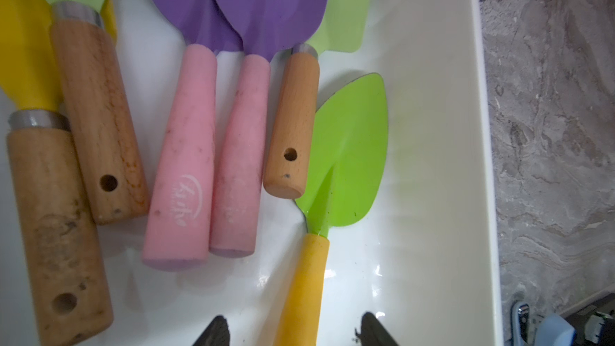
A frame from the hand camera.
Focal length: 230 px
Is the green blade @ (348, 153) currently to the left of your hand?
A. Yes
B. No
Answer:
B
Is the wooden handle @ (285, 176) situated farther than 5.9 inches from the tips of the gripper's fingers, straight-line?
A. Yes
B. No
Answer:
B
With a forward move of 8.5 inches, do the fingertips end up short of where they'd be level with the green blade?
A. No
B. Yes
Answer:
A
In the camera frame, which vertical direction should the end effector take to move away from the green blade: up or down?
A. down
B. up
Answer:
A
